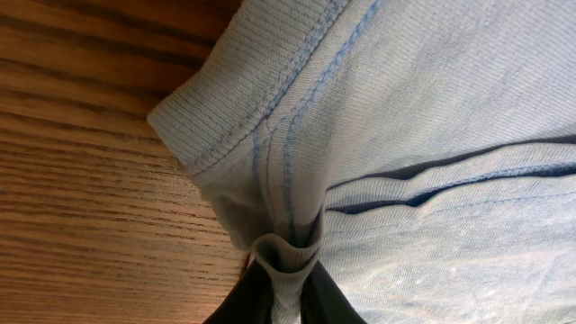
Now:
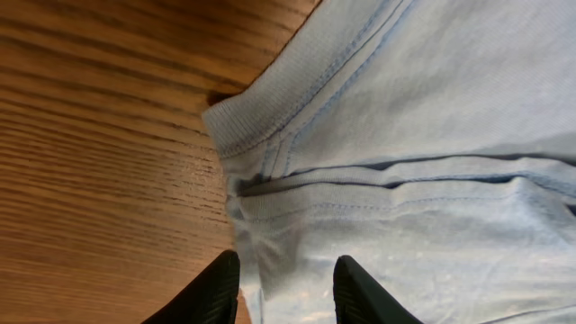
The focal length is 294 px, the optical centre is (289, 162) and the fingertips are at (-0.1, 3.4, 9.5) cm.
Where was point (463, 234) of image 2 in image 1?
[508, 237]
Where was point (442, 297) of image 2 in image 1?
[484, 313]
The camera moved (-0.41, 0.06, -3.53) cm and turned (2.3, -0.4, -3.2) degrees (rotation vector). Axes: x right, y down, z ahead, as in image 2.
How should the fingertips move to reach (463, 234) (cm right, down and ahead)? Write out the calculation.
In image 1: (508, 237)
Lens distortion: small
Without the rotation = (508, 237) rotated by (-2.3, 0.4, 3.2) degrees = (509, 263)
Parallax in x = 509 - 463 = 46 px
Pixels from centre = 509 - 289 = 220 px
Depth = (focal length * move right - pixels from centre * move ahead) / parallax = (294 * (-0.41) - 220 * (-3.53)) / 46 = (-120.54 - (-776.6)) / 46 = 656.06 / 46 = 14.3 cm
Right of the camera = (x - centre x) * depth / focal length = (463 - 289) * 14.3 / 294 = 8.5 cm
Down from the camera = (y - centre y) * depth / focal length = (234 - 162) * 14.3 / 294 = 3.5 cm
From the fingertips = (right, down, depth) - fingertips = (8.5, 3.5, 14.3) - (-0.1, 3.4, 9.5) = (8.6, 0.1, 4.8) cm
If I closed now, would that point be between the fingertips? no
